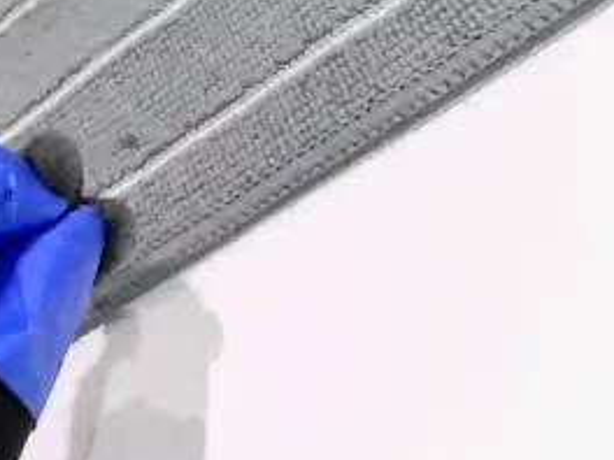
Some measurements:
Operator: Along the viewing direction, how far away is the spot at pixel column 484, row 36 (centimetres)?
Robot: roughly 13.1 cm
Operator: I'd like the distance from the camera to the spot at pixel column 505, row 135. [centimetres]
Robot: roughly 13.2 cm
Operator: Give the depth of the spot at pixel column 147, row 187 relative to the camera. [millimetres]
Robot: roughly 154 mm
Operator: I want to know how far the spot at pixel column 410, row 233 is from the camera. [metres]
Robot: roughly 0.137 m
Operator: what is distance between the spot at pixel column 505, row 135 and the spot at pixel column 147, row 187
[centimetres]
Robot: roughly 5.3 cm
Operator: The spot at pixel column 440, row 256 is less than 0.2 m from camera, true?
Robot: yes
